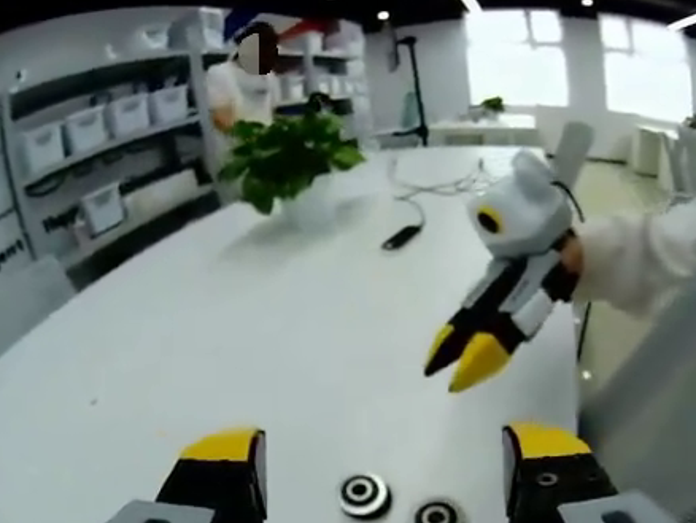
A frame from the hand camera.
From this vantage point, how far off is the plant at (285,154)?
73.7 centimetres
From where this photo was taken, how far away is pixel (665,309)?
19.2 centimetres
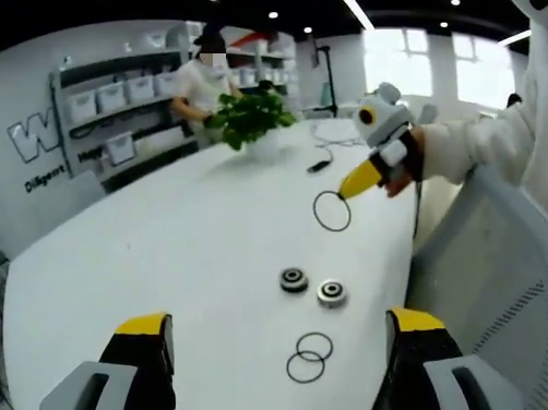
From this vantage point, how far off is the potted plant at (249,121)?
84.8 centimetres
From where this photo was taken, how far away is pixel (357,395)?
17.3 centimetres
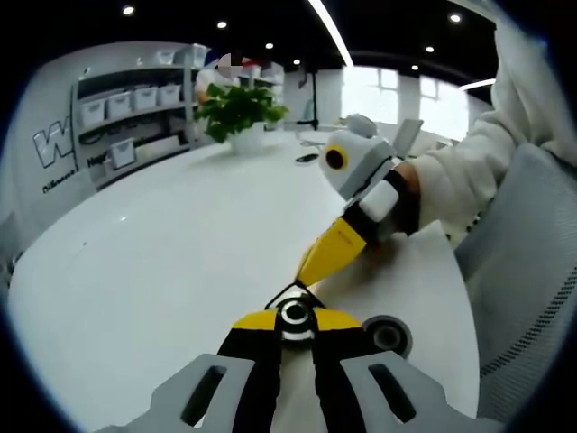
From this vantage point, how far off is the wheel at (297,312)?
12.0 centimetres
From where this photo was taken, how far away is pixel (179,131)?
225.0 centimetres
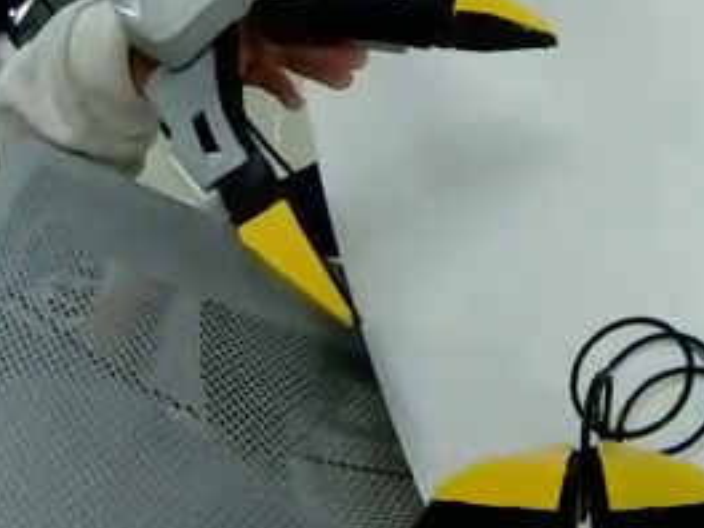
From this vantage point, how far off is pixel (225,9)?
21.2 centimetres
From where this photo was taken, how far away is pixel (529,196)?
24.5 centimetres
